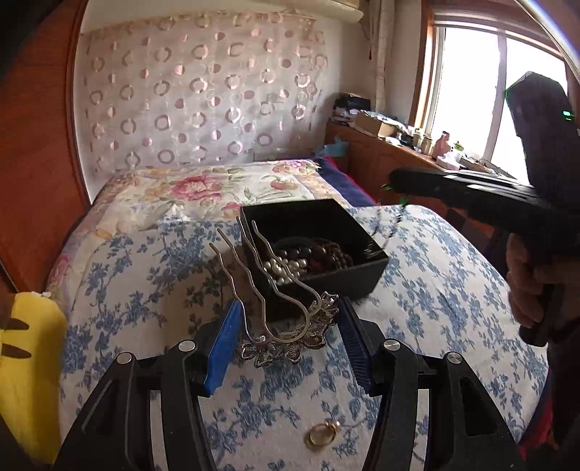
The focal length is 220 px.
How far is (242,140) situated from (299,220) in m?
1.910

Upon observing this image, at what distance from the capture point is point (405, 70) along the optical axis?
1371mm

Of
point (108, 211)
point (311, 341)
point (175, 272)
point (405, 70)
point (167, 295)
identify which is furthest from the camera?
point (405, 70)

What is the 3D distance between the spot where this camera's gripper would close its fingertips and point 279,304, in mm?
62

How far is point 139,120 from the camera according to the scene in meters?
1.354

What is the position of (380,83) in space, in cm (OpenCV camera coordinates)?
(86.7, -155.5, 158.1)

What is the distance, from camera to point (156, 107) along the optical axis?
1361 millimetres

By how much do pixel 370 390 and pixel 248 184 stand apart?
45.33 inches

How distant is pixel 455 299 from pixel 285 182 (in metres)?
1.055

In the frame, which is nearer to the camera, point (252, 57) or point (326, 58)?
point (252, 57)

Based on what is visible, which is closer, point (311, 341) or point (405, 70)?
point (311, 341)

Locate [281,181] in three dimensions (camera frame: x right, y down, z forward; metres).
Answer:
(-0.047, -0.356, 1.182)

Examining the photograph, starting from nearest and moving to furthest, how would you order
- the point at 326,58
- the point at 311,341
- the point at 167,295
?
the point at 311,341, the point at 167,295, the point at 326,58

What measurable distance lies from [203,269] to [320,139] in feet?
7.370

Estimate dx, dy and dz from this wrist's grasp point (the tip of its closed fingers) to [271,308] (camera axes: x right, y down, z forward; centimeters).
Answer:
(-1.6, 2.1, 6.3)

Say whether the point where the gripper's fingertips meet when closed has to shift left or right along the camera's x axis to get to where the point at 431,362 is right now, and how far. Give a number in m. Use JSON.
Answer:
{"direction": "right", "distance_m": 0.057}

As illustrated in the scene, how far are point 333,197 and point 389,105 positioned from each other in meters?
1.504

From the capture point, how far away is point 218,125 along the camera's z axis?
1704mm

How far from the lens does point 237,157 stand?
1.972m

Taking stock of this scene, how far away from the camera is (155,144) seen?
5.105 ft

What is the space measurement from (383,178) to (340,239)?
155.9 cm

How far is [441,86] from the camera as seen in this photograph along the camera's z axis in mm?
1218

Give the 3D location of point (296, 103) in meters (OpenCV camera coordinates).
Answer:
(0.063, -1.360, 1.801)

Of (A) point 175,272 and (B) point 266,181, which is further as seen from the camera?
(B) point 266,181

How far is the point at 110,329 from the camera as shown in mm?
164

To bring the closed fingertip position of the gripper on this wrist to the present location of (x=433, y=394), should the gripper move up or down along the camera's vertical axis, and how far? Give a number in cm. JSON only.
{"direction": "down", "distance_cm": 2.0}

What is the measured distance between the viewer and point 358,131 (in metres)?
1.707
